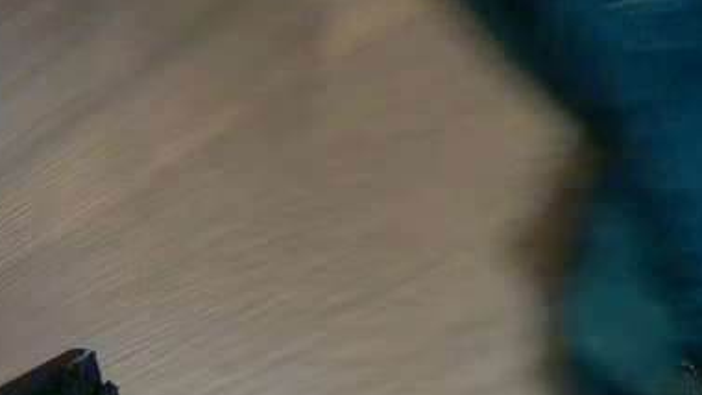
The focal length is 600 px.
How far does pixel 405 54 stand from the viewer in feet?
0.760

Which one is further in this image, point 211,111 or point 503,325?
point 211,111

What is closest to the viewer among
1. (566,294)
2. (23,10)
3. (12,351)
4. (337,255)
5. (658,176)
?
(658,176)

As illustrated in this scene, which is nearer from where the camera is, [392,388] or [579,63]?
[579,63]

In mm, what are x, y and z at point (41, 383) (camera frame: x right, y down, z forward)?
(-41, 24, 82)

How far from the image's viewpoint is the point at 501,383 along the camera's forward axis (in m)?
0.238

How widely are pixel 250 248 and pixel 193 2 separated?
0.349 feet

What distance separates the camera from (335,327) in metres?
0.254

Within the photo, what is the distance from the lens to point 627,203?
8.32 inches

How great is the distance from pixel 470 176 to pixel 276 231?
0.276 ft

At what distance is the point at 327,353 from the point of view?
0.840 feet

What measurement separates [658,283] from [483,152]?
0.079 metres

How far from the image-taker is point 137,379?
0.927 feet

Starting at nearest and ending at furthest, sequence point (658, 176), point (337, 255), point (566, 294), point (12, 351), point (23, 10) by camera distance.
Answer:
point (658, 176) < point (566, 294) < point (337, 255) < point (23, 10) < point (12, 351)

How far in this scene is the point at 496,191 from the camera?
0.752 feet

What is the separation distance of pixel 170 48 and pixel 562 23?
0.160 metres

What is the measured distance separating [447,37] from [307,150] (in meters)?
0.072

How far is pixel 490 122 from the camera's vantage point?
0.743ft

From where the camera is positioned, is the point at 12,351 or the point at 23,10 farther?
the point at 12,351

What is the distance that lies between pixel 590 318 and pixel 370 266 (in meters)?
0.087

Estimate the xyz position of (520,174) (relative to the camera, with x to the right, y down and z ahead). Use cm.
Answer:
(6.5, -0.9, 22.6)

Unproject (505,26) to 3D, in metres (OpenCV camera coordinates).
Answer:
(0.058, -0.064, 0.219)

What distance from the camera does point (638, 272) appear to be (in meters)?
0.214
